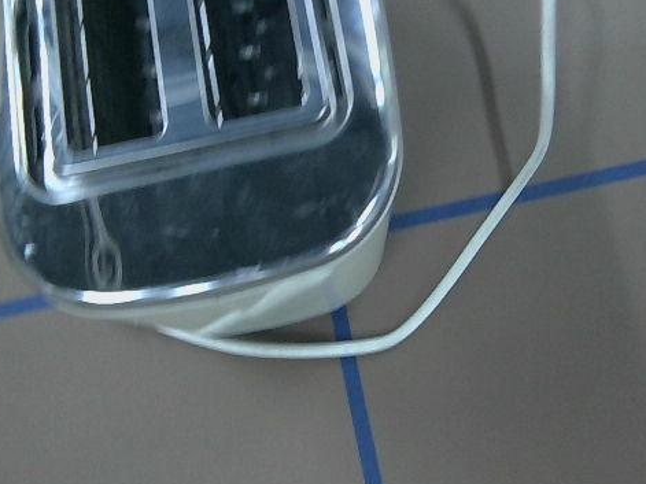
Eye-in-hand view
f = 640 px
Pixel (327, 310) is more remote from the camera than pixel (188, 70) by 145mm.
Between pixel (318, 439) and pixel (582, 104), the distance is 272mm.
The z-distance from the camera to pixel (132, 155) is 232mm.
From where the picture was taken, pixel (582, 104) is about 413mm away.
